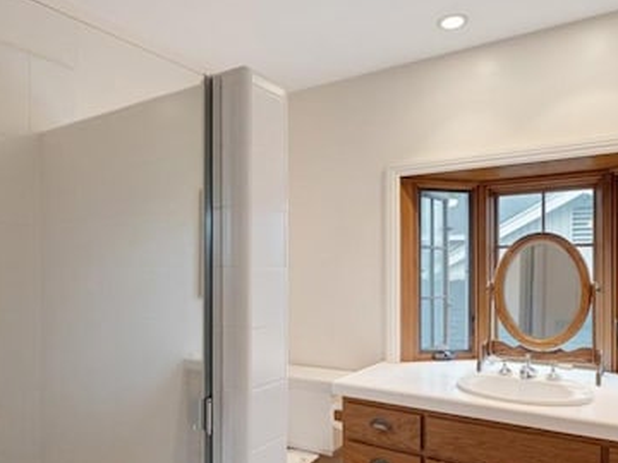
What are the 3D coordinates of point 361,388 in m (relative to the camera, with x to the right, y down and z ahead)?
(0.22, 0.65, 1.93)

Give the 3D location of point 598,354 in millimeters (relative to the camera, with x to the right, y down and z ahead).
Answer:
(1304, 557, 2089)

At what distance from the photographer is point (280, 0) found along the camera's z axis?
1.99 m

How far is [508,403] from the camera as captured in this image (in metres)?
1.67

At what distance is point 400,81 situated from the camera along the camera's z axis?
2534 mm

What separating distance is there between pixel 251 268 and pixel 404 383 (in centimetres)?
110

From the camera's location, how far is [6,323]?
37.1 inches

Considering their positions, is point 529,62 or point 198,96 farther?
point 529,62

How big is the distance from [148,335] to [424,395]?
111cm

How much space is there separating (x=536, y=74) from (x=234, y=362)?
183 cm

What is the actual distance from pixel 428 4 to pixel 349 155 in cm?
88

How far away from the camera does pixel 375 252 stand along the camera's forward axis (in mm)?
2515

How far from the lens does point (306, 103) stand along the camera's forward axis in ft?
9.34

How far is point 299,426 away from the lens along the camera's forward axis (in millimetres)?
2385

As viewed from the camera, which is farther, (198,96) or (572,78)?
(572,78)

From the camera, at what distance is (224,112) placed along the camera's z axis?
49.9 inches

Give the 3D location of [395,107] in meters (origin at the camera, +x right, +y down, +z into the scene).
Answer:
(0.45, -0.63, 2.54)

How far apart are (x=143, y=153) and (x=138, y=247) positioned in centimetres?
23

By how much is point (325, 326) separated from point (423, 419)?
95 centimetres

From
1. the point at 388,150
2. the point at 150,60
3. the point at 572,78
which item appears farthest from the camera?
the point at 388,150

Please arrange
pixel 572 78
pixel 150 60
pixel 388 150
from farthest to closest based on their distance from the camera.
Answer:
pixel 388 150 > pixel 572 78 > pixel 150 60

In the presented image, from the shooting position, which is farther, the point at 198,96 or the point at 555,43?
the point at 555,43

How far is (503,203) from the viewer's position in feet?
8.10
